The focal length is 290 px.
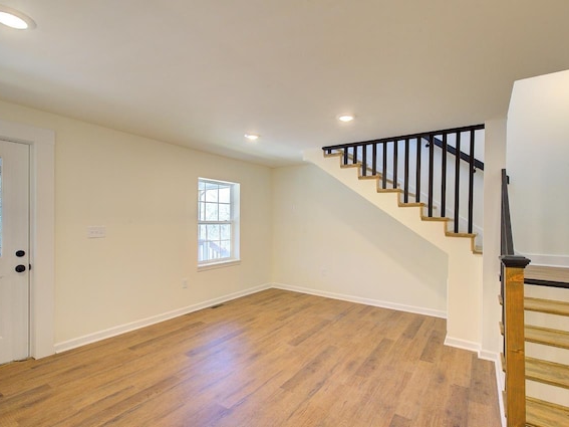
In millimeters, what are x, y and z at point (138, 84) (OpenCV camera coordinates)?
(-1063, -941, 2131)

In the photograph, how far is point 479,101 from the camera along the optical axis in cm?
231

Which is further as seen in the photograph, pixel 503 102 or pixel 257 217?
pixel 257 217

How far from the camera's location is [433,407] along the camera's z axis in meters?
2.00

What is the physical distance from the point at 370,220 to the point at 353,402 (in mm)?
2748

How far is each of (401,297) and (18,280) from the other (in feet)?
14.4

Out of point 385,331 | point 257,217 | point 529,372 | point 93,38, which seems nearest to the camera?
point 93,38

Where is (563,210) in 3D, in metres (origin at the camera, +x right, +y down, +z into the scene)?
(3.36, -0.04, 3.38)

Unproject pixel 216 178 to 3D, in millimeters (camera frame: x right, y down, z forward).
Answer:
(-1045, -540, 4448)

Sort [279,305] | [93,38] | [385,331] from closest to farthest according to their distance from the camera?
[93,38] < [385,331] < [279,305]

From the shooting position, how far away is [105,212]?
3206 millimetres

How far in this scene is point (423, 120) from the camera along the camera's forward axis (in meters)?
2.78

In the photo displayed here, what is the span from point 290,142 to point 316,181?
4.70 ft

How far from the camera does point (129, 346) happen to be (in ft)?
9.76

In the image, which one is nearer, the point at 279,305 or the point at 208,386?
the point at 208,386

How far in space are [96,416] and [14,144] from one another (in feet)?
7.93

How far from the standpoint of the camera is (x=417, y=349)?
290 centimetres

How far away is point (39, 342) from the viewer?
2.72m

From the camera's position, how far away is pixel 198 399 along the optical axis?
6.92 ft

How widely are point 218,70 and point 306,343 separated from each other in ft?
8.73

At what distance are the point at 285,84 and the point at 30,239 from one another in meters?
2.72

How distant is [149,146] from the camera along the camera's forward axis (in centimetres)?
361
